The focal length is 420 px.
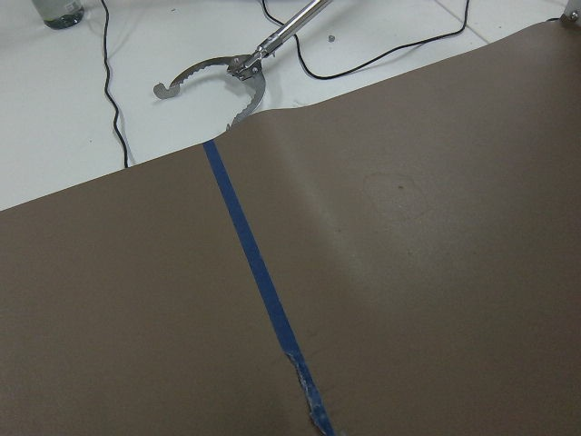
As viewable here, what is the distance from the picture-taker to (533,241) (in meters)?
0.281

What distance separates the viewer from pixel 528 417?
0.727 feet

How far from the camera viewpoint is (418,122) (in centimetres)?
35.6

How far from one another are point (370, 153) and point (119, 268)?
0.210 m

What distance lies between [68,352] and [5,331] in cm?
5.2

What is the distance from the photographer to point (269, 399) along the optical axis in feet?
0.789

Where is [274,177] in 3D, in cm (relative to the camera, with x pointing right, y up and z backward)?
(-1.3, 3.4, -33.5)

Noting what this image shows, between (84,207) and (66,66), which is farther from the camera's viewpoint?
(66,66)

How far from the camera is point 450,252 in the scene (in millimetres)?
282

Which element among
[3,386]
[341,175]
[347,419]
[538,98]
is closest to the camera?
[347,419]

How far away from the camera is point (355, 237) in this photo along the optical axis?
29.6 centimetres

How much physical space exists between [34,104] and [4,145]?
0.081 metres

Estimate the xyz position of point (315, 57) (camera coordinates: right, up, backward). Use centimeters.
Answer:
(3.4, 22.9, -59.5)

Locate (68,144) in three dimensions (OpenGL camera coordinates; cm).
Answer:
(-28.2, 9.6, -53.4)

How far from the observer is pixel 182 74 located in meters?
0.574

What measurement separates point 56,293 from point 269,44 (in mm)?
417

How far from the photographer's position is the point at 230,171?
343mm

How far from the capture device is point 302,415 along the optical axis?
0.767 feet

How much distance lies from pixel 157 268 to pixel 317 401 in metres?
0.142

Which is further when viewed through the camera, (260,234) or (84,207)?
(84,207)

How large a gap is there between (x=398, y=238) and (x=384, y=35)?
42.9 cm

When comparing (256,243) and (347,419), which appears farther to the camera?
(256,243)

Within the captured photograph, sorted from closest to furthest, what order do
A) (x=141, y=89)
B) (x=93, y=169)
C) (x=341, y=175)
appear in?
(x=341, y=175), (x=93, y=169), (x=141, y=89)
